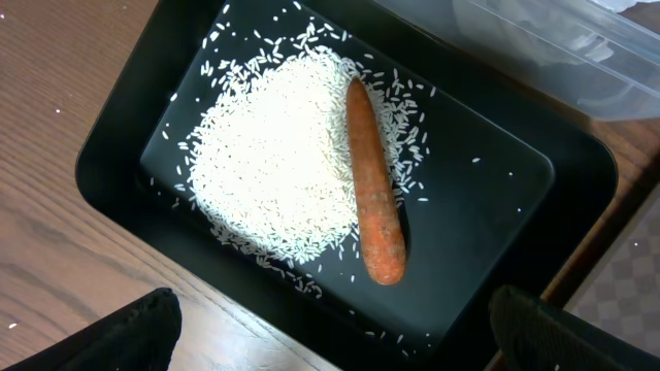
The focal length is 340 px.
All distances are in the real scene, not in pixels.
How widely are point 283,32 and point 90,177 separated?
15.3cm

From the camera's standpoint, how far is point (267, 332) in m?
0.24

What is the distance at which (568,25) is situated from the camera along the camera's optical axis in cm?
15.3

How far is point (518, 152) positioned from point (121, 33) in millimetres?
285

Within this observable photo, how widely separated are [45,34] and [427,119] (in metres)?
0.28

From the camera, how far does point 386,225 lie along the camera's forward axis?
20.0 cm

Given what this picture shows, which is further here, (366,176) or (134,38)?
(134,38)

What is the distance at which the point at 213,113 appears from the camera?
0.23m

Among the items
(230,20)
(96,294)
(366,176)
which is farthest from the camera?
(96,294)

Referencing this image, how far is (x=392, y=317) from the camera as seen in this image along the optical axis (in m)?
0.23

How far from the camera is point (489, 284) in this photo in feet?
0.72

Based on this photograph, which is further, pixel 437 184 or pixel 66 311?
pixel 66 311

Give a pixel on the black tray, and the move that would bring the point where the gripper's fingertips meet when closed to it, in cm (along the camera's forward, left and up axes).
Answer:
(485,206), offset (12.5, -10.1, 2.0)

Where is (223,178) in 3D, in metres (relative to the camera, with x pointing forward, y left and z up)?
(0.232, 0.076, 0.005)

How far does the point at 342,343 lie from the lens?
0.22 m

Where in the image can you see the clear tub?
(578, 52)

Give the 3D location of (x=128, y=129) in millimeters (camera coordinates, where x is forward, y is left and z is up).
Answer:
(216, 133, 37)

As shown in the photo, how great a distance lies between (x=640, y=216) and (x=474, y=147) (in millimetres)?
114

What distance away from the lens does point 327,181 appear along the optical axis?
0.23 metres
